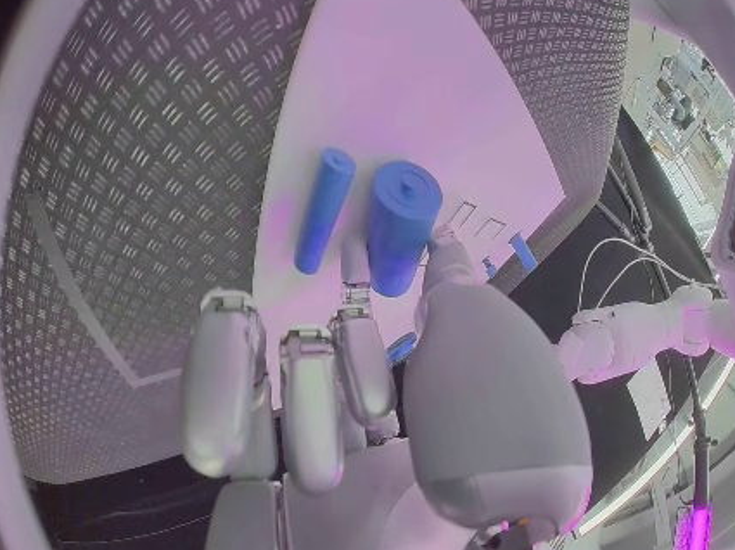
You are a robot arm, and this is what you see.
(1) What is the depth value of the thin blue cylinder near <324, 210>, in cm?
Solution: 8.7 centimetres
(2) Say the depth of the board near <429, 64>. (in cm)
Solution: 7.7 centimetres
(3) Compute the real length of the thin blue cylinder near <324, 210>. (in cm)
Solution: 5.0 centimetres
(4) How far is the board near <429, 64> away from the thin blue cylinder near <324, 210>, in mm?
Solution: 66 millimetres
